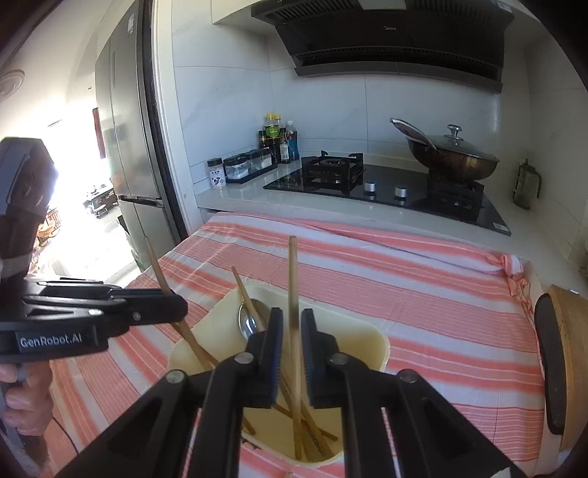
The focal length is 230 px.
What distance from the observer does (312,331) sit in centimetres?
9.9

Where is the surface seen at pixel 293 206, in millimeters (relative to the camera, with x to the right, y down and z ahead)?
(7, -119, 559)

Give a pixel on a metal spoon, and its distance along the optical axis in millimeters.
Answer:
[248, 323], 212 millimeters

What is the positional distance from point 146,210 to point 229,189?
1.772 ft

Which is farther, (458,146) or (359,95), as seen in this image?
(359,95)

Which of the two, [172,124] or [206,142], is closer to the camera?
[172,124]

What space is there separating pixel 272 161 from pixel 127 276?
2027mm

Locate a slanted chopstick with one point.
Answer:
(158, 268)

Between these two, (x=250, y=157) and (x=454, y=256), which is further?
(x=250, y=157)

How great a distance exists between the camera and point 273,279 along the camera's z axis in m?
0.414

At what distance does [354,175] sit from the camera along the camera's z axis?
721 millimetres

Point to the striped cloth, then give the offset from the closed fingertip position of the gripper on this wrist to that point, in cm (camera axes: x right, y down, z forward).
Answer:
(422, 294), offset (22.8, 3.3, 20.8)

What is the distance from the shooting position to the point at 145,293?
135 mm

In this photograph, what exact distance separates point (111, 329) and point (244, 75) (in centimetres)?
106.6

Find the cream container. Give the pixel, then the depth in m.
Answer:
(371, 336), 0.171 m

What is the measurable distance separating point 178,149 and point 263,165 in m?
0.371

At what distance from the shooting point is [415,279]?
1.207ft

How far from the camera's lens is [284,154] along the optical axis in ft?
3.232

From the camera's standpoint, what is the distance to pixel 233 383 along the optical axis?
2.56 inches

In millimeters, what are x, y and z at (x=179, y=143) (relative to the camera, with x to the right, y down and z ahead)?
(-373, -371, 626)

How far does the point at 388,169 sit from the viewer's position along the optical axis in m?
0.797
